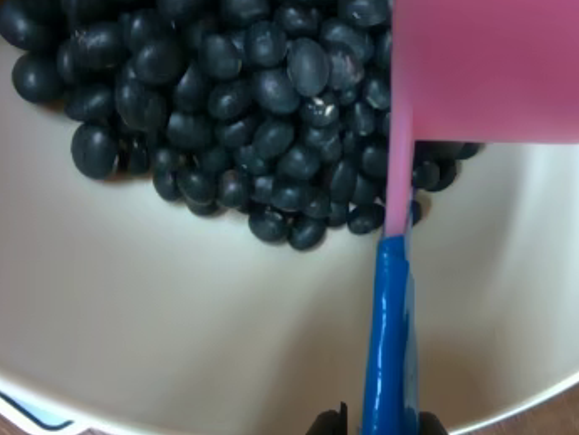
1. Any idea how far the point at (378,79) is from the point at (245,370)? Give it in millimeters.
67 mm
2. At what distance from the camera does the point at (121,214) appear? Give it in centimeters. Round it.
13 cm
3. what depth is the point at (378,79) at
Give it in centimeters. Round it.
12 cm
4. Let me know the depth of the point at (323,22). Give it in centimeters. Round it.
11 cm
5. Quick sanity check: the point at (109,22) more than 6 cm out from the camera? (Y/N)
Y
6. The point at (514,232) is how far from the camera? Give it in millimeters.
130 mm
